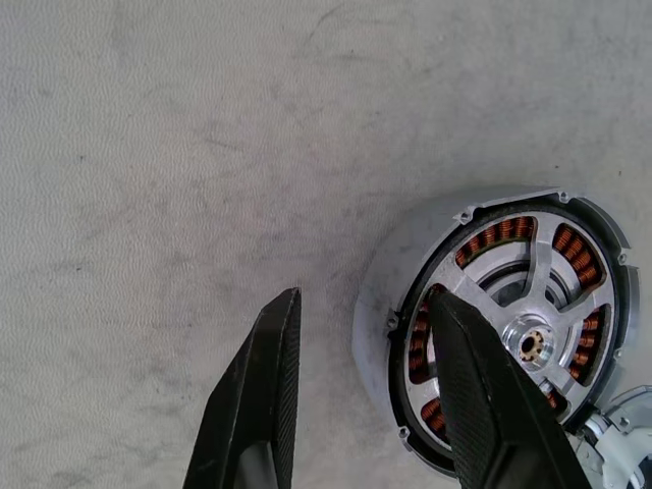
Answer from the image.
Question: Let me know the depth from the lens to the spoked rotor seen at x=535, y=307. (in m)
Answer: 0.111 metres

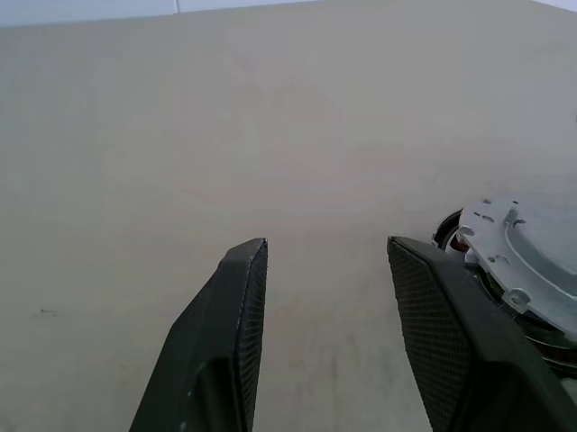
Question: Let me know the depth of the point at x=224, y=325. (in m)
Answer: 0.063 metres

